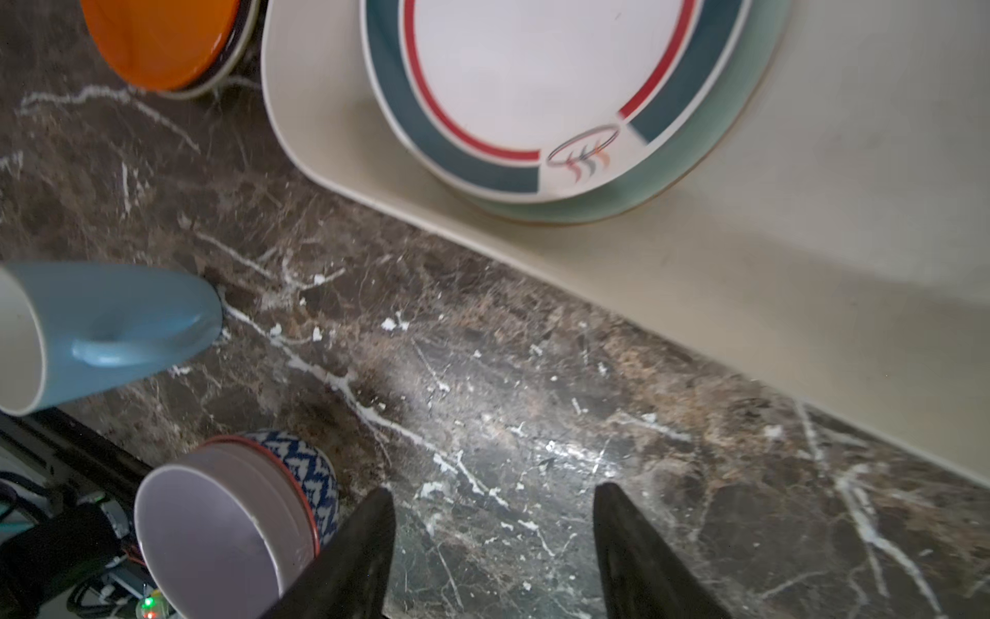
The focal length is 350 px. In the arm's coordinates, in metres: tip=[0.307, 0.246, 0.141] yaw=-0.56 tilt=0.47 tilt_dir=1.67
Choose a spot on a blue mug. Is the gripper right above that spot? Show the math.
Blue mug: at (117, 331)
Going straight down, the gripper lands at: (552, 370)
Offset right in the picture ~ -0.252 m
Offset up in the picture ~ 0.024 m
Picture right, in the arm's axes = (cos(yaw), sin(yaw)) = (cos(-0.56), sin(-0.56)) = (0.847, -0.531)
Picture up, in the arm's axes = (-sin(yaw), cos(yaw)) = (0.531, 0.847)
Move = offset right * picture right + offset up * picture up = -0.252 * (0.847, -0.531) + 0.024 * (0.531, 0.847) = (-0.201, 0.154) m
New position = tip + move = (0.307, 0.246) + (-0.201, 0.154) = (0.106, 0.400) m
Distance to move = sqrt((-0.201)**2 + 0.154**2) = 0.253 m
Lined up (within 0.02 m)? 0.253 >= 0.02, so no
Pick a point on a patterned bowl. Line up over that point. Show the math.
Patterned bowl: at (311, 466)
Going straight down, the gripper lands at: (552, 370)
Offset right in the picture ~ -0.153 m
Offset up in the picture ~ -0.061 m
Picture right, in the arm's axes = (cos(yaw), sin(yaw)) = (cos(-0.56), sin(-0.56)) = (0.847, -0.531)
Picture up, in the arm's axes = (-sin(yaw), cos(yaw)) = (0.531, 0.847)
Move = offset right * picture right + offset up * picture up = -0.153 * (0.847, -0.531) + (-0.061) * (0.531, 0.847) = (-0.162, 0.030) m
New position = tip + move = (0.307, 0.246) + (-0.162, 0.030) = (0.145, 0.276) m
Distance to move = sqrt((-0.162)**2 + 0.030**2) = 0.165 m
Lined up already (within 0.02 m)? 0.165 >= 0.02, so no
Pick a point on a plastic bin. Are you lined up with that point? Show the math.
Plastic bin: at (751, 279)
Going straight down, the gripper lands at: (552, 370)
Offset right in the picture ~ 0.100 m
Offset up in the picture ~ 0.055 m
Picture right, in the arm's axes = (cos(yaw), sin(yaw)) = (cos(-0.56), sin(-0.56)) = (0.847, -0.531)
Picture up, in the arm's axes = (-sin(yaw), cos(yaw)) = (0.531, 0.847)
Move = offset right * picture right + offset up * picture up = 0.100 * (0.847, -0.531) + 0.055 * (0.531, 0.847) = (0.114, -0.007) m
New position = tip + move = (0.307, 0.246) + (0.114, -0.007) = (0.421, 0.239) m
Distance to move = sqrt(0.114**2 + (-0.007)**2) = 0.114 m
Lined up (within 0.02 m)? 0.114 >= 0.02, so no
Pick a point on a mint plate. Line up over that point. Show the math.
Mint plate: at (669, 167)
Going straight down, the gripper lands at: (552, 370)
Offset right in the picture ~ 0.055 m
Offset up in the picture ~ 0.102 m
Picture right, in the arm's axes = (cos(yaw), sin(yaw)) = (cos(-0.56), sin(-0.56)) = (0.847, -0.531)
Picture up, in the arm's axes = (-sin(yaw), cos(yaw)) = (0.531, 0.847)
Move = offset right * picture right + offset up * picture up = 0.055 * (0.847, -0.531) + 0.102 * (0.531, 0.847) = (0.101, 0.057) m
New position = tip + move = (0.307, 0.246) + (0.101, 0.057) = (0.408, 0.303) m
Distance to move = sqrt(0.101**2 + 0.057**2) = 0.116 m
Lined up already (within 0.02 m)? 0.116 >= 0.02, so no
